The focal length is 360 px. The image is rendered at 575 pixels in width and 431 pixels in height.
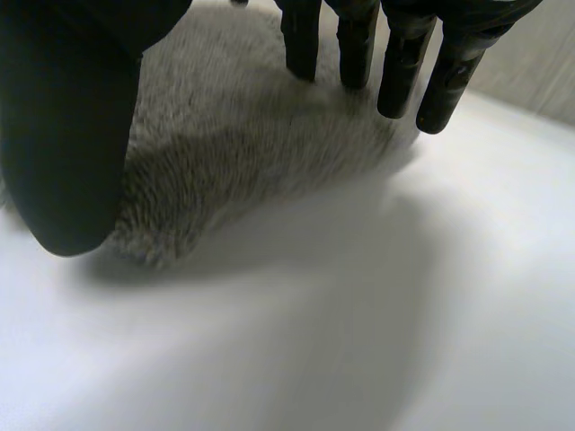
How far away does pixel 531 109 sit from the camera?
506 millimetres

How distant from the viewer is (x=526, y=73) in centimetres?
50.1

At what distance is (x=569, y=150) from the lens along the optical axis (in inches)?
15.83

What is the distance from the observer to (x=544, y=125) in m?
0.470

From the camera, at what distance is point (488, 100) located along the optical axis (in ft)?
1.740

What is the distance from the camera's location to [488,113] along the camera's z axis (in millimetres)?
470

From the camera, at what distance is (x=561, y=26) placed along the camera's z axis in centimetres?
46.1
